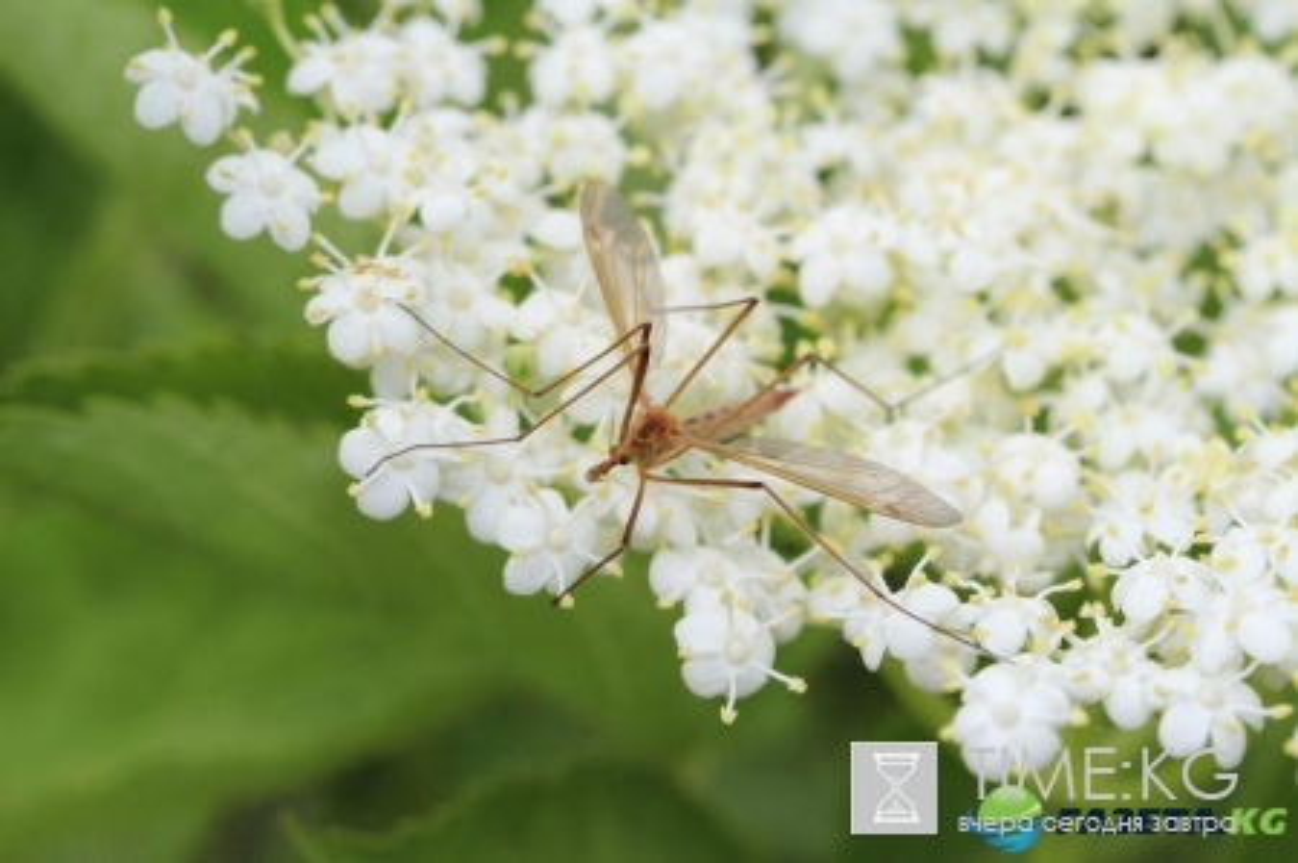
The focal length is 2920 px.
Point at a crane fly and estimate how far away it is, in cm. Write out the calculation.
Pixel: (708, 428)
Endpoints: (419, 318), (979, 647)
Size in the image = √((979 − 419)² + (647 − 318)²) = 649 px
Physical size ≈ 3.4 cm
Distance from the camera = focal length × physical size / size in the image = 2920 × 3.4 / 649 = 15.3 cm
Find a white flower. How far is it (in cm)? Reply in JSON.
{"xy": [191, 88], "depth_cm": 15.2}
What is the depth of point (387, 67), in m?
0.162
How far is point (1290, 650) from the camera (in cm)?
14.0
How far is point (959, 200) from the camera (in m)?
0.165
